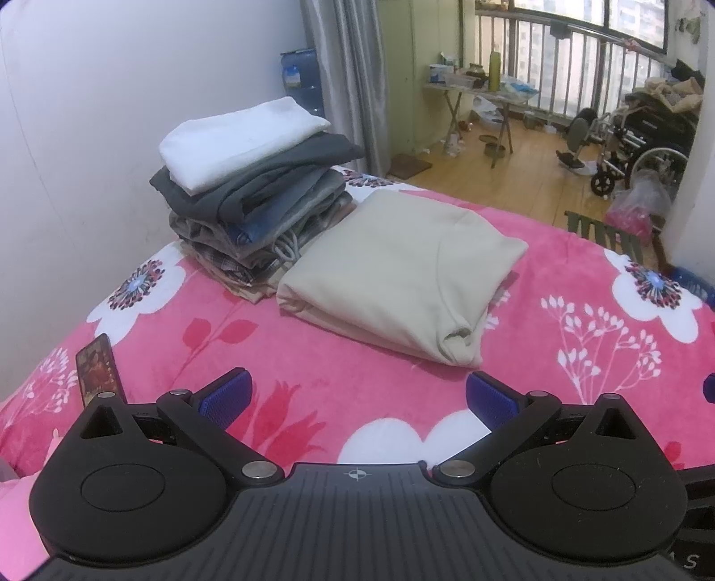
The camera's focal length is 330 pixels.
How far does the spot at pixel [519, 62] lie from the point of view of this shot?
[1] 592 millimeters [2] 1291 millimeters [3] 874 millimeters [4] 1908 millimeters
[4] 1908 millimeters
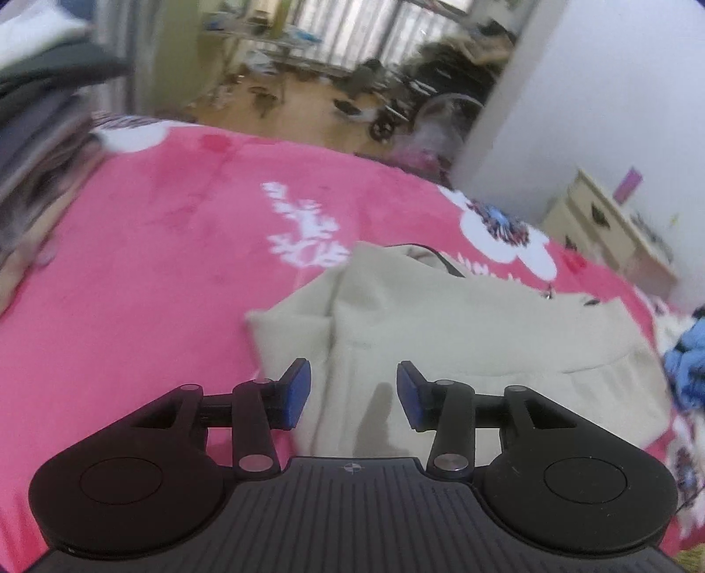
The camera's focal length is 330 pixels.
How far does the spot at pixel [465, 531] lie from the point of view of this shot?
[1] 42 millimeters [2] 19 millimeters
[1] 42 millimeters
